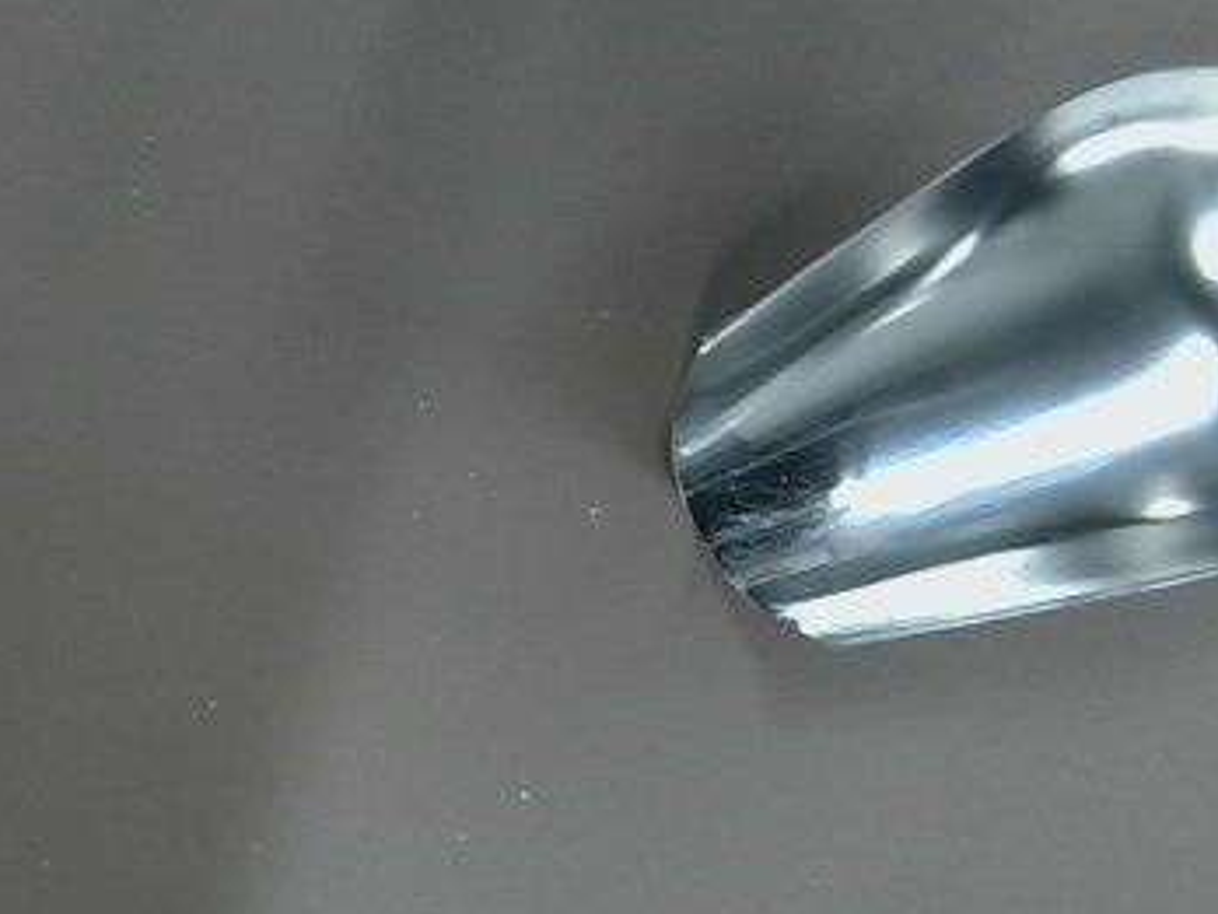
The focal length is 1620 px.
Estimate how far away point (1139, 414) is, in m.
0.32
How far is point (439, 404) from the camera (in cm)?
34.7
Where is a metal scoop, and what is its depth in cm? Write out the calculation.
Location: (1160, 337)
Opposite edges: (1050, 111), (1145, 585)
Size in pixels = √((1145 − 1050)² + (585 − 111)²) = 483 px
Physical size ≈ 9.6 cm
Distance from the camera = focal length × physical size / size in pixels = 1620 × 9.6 / 483 = 32.2 cm
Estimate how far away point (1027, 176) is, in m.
0.32
